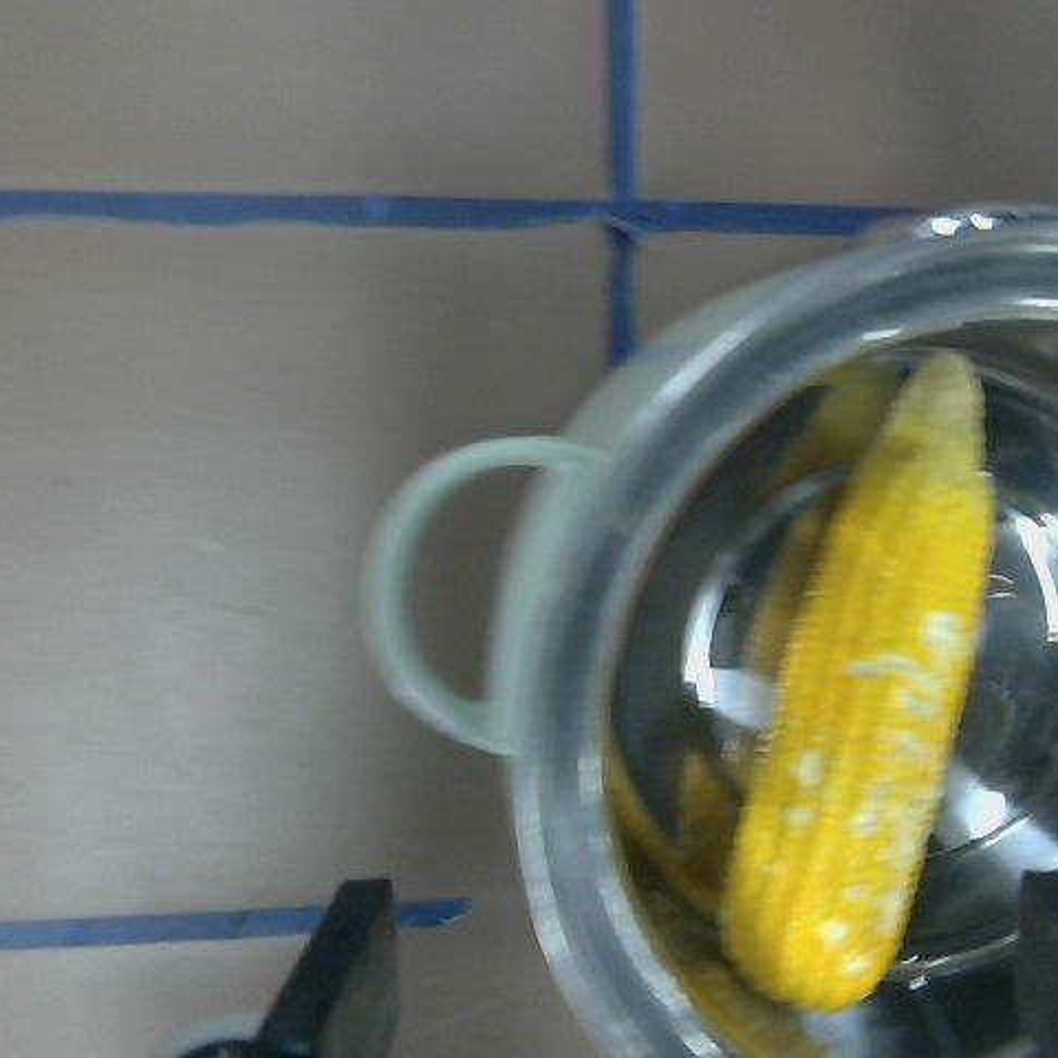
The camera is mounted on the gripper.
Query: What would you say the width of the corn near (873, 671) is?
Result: ~48 mm
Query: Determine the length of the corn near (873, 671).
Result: ~184 mm
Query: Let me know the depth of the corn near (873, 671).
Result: ~264 mm
